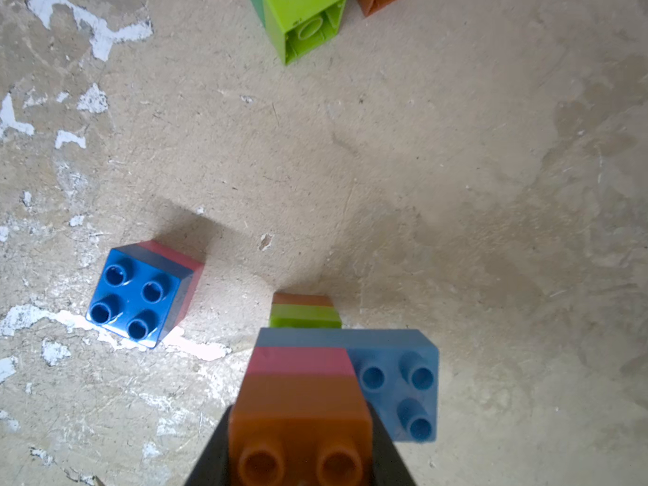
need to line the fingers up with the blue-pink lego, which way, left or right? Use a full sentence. In this image, the blue-pink lego sits on the gripper's left.
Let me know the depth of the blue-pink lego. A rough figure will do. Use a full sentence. The blue-pink lego lies at roughly 0.13 m from the camera.
